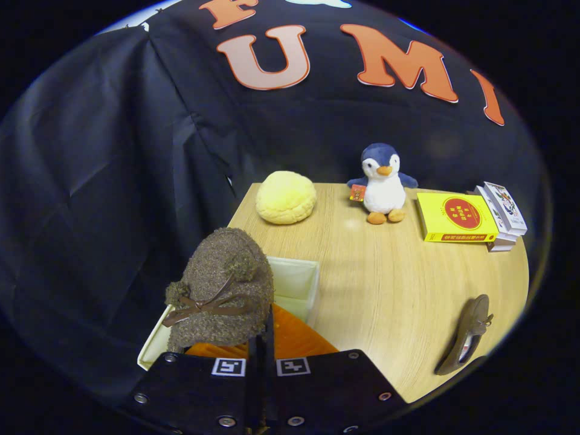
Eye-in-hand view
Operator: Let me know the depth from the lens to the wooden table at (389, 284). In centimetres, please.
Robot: 38.2 centimetres
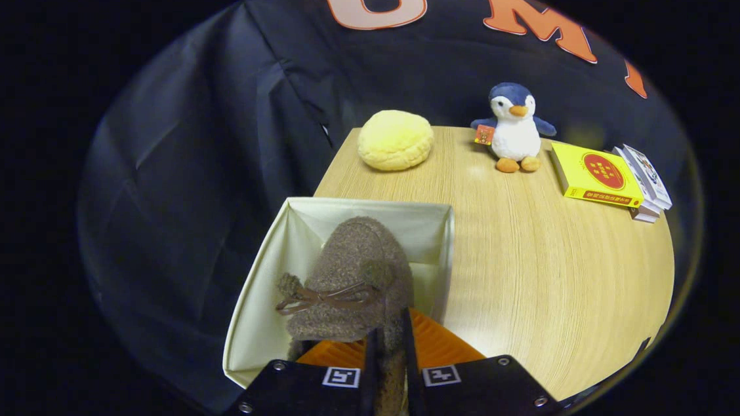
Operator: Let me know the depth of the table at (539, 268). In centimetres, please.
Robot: 26.7 centimetres
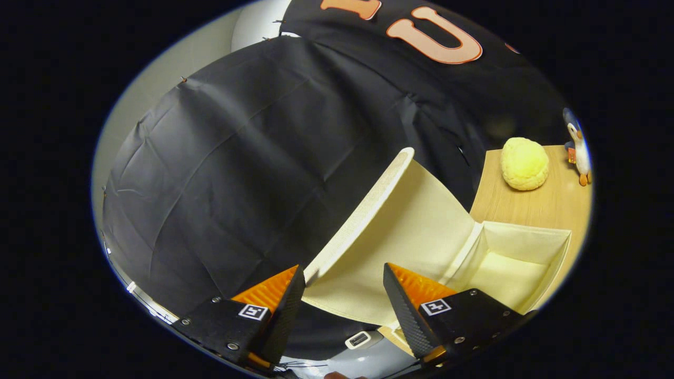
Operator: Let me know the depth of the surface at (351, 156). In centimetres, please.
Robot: 61.2 centimetres
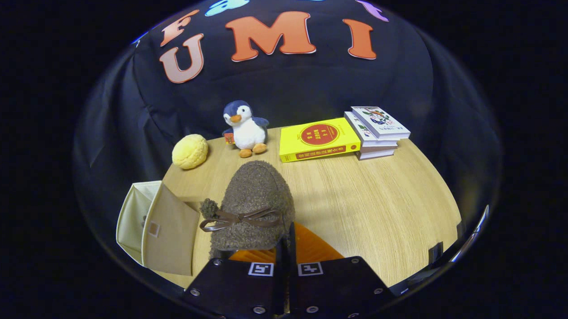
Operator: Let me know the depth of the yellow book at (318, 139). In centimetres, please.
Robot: 49.6 centimetres
